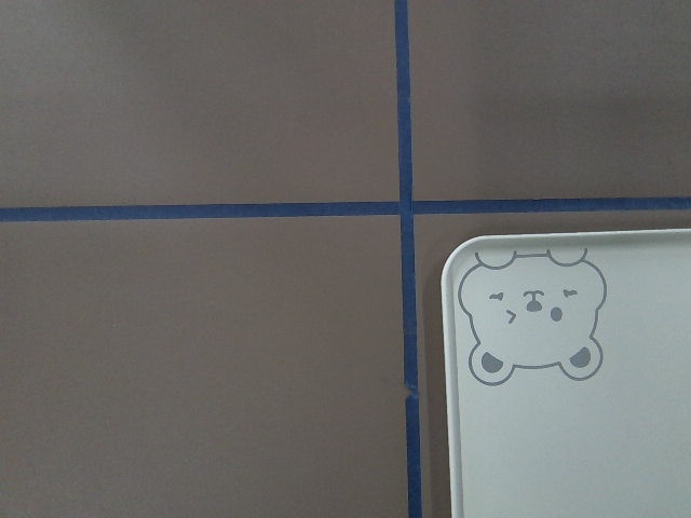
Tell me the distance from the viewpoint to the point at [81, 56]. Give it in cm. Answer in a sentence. The point at [81, 56] is at a depth of 36.4 cm.
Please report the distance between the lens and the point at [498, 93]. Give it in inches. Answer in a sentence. In this image, the depth of the point at [498, 93] is roughly 14.9 in.
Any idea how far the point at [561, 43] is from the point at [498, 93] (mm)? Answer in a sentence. From the point at [561, 43] to the point at [498, 93] it is 64 mm.
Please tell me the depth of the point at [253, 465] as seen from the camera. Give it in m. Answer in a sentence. The point at [253, 465] lies at roughly 0.363 m from the camera.
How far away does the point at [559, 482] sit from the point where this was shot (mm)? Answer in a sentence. Measured from the camera, the point at [559, 482] is 371 mm away.
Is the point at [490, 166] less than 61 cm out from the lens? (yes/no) Yes.
